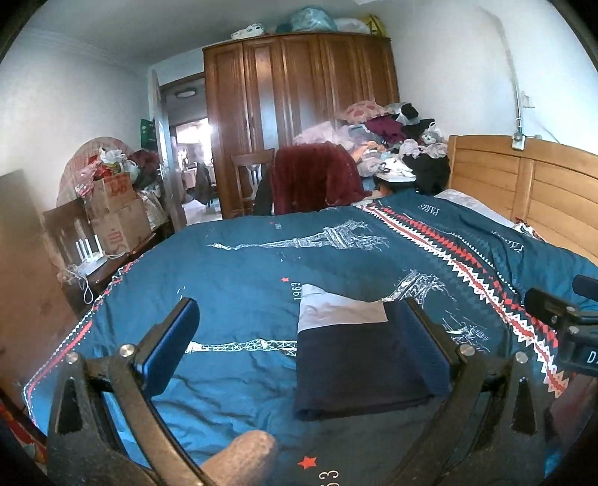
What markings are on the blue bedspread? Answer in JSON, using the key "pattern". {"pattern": "white tower-like drawings, red stars and red and white zigzag bands"}
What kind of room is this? a cluttered bedroom
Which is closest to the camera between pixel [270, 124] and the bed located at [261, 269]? The bed located at [261, 269].
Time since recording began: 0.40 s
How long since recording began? 0.40 s
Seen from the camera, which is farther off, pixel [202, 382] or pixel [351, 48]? Pixel [351, 48].
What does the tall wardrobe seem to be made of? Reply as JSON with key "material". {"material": "wood"}
